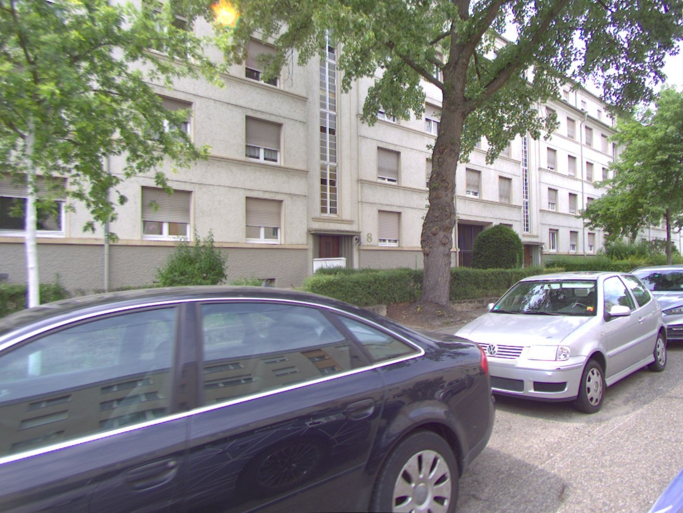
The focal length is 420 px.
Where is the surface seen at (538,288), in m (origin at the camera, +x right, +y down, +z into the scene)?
(3.03, 0.48, 6.40)

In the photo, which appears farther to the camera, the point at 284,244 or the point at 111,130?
the point at 284,244

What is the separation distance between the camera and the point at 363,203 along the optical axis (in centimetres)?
1965

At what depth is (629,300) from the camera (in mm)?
5646

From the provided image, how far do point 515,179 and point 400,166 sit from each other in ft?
36.0

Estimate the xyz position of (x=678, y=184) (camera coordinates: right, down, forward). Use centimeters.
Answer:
(1622, -334, 1961)

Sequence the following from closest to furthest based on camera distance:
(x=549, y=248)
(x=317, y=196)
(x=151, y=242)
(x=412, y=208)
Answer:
1. (x=151, y=242)
2. (x=317, y=196)
3. (x=412, y=208)
4. (x=549, y=248)

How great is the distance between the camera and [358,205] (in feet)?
64.2

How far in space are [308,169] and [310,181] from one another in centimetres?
53

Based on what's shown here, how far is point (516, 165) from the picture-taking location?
1103 inches

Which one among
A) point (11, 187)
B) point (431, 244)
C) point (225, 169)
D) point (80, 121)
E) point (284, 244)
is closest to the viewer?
point (80, 121)

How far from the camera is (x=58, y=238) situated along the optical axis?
40.7 feet

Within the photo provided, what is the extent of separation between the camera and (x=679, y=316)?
697 centimetres

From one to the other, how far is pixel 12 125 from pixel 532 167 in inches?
1210

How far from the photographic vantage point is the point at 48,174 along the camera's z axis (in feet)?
25.2

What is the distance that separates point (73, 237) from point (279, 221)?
22.9ft

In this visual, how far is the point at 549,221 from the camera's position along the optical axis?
1210 inches

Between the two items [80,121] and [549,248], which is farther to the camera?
[549,248]

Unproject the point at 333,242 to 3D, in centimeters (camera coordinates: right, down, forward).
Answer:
(-36, -63, 1928)

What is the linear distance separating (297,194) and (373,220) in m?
4.25

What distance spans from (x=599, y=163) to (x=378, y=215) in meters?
27.5

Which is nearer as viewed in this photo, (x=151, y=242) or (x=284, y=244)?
(x=151, y=242)

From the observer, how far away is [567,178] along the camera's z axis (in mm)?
32670
